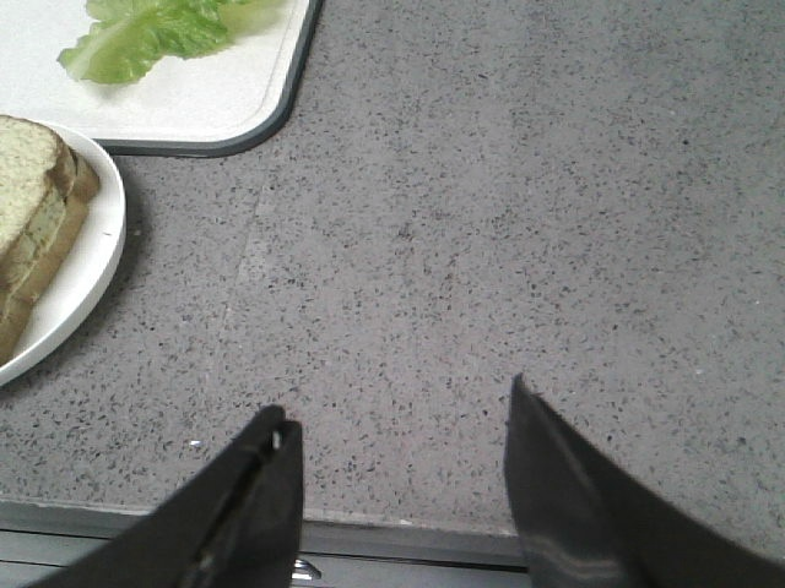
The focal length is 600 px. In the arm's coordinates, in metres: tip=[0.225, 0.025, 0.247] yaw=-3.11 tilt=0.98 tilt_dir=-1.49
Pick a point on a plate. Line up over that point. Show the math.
Plate: pixel (82, 278)
Going straight down, the gripper lands at: (436, 578)
Gap right in the picture ≈ -0.172 m
Gap up in the picture ≈ 0.140 m
Picture right, in the arm's axes = (cos(yaw), sin(yaw)) = (cos(-3.11), sin(-3.11)) = (-1.000, -0.032)
Picture up, in the arm's axes = (-sin(yaw), cos(yaw)) = (0.032, -1.000)
Move = gap right × picture right + gap up × picture up = -0.172 × (-1.000, -0.032) + 0.140 × (0.032, -1.000) = (0.176, -0.134) m
Goal = tip + move = (0.225, 0.025) + (0.176, -0.134) = (0.401, -0.109) m
Length of the move = √(0.176² + (-0.134)²) = 0.221 m
Lined up already (within 0.02 m)? 0.221 ≥ 0.02, so no
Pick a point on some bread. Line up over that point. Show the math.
Bread: pixel (47, 183)
Going straight down, the gripper lands at: (436, 578)
Gap right in the picture ≈ -0.181 m
Gap up in the picture ≈ 0.174 m
Picture right, in the arm's axes = (cos(yaw), sin(yaw)) = (cos(-3.11), sin(-3.11)) = (-1.000, -0.032)
Picture up, in the arm's axes = (-sin(yaw), cos(yaw)) = (0.032, -1.000)
Move = gap right × picture right + gap up × picture up = -0.181 × (-1.000, -0.032) + 0.174 × (0.032, -1.000) = (0.187, -0.168) m
Goal = tip + move = (0.225, 0.025) + (0.187, -0.168) = (0.412, -0.143) m
Length of the move = √(0.187² + (-0.168)²) = 0.251 m
Lined up already (within 0.02 m)? 0.251 ≥ 0.02, so no
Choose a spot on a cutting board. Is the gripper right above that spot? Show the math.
Cutting board: pixel (214, 104)
Going straight down, the gripper lands at: (436, 578)
Gap right in the picture ≈ -0.123 m
Gap up in the picture ≈ 0.266 m
Picture right, in the arm's axes = (cos(yaw), sin(yaw)) = (cos(-3.11), sin(-3.11)) = (-1.000, -0.032)
Picture up, in the arm's axes = (-sin(yaw), cos(yaw)) = (0.032, -1.000)
Move = gap right × picture right + gap up × picture up = -0.123 × (-1.000, -0.032) + 0.266 × (0.032, -1.000) = (0.132, -0.262) m
Goal = tip + move = (0.225, 0.025) + (0.132, -0.262) = (0.357, -0.237) m
Length of the move = √(0.132² + (-0.262)²) = 0.293 m
Lined up (within 0.02 m)? 0.293 ≥ 0.02, so no
